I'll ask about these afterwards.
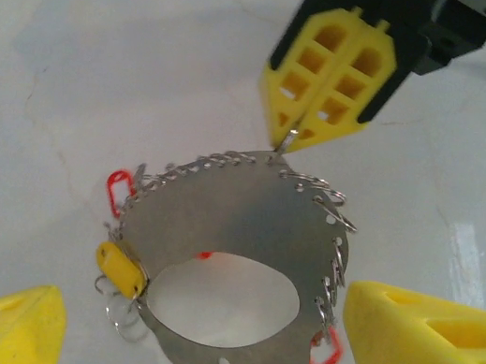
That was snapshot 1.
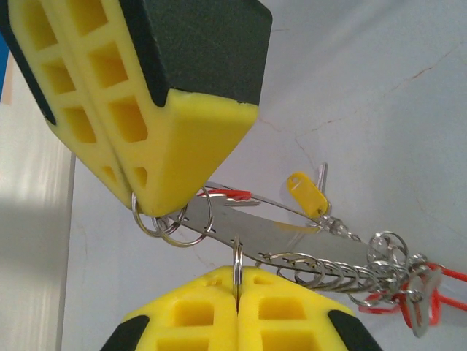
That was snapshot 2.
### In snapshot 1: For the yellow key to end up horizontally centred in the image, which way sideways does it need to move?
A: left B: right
B: right

